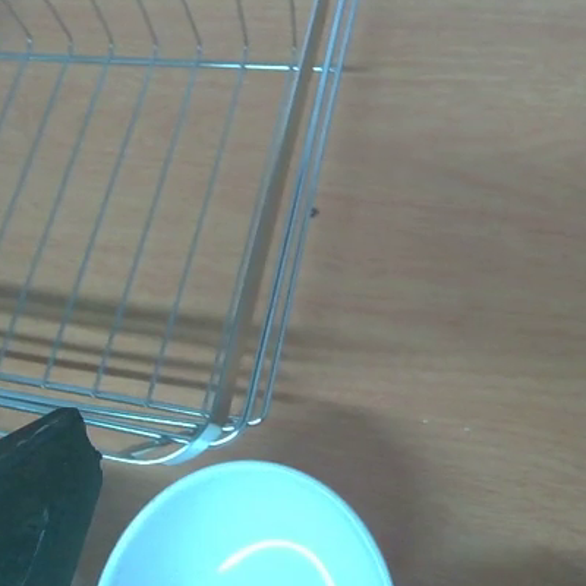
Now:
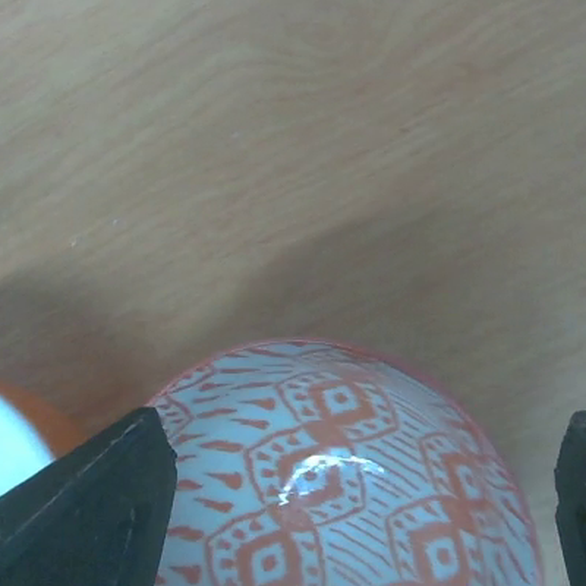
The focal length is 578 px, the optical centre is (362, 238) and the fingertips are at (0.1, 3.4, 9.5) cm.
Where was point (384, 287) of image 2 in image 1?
out of view
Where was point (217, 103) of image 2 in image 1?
out of view
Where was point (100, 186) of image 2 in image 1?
[469, 394]
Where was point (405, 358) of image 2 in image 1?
out of view
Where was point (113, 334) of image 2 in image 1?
[416, 512]
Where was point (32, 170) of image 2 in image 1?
[425, 345]
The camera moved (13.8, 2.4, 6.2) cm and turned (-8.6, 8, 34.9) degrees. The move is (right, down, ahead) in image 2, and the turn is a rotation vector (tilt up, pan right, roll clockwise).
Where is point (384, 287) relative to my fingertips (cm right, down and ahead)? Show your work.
Match in image 1: out of view, so can't triangulate
Estimated depth ≈ 20.2 cm
Right of the camera = (x - centre x) × depth / focal length = (384 - 362) × 20.2 / 578 = 0.8 cm
Down from the camera = (y - centre y) × depth / focal length = (287 - 238) × 20.2 / 578 = 1.7 cm
Offset = (right, down, depth) - fingertips = (0.8, 1.7, 20.2) - (0.1, 3.4, 9.5) = (0.7, -1.7, 10.7) cm
Between the fingers? no
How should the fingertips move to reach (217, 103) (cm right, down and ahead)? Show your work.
Match in image 1: out of view, so can't triangulate
Estimated depth ≈ 22.1 cm
Right of the camera = (x - centre x) × depth / focal length = (217 - 362) × 22.1 / 578 = -5.5 cm
Down from the camera = (y - centre y) × depth / focal length = (103 - 238) × 22.1 / 578 = -5.2 cm
Offset = (right, down, depth) - fingertips = (-5.5, -5.2, 22.1) - (0.1, 3.4, 9.5) = (-5.6, -8.6, 12.6) cm
Between the fingers? no
